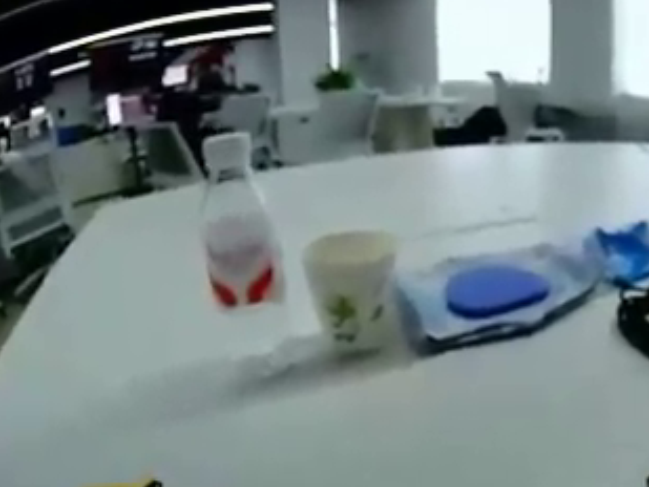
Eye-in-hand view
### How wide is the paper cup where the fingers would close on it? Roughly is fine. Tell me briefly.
Maybe 60 mm.

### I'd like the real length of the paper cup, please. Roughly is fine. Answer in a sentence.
It measures roughly 97 mm.

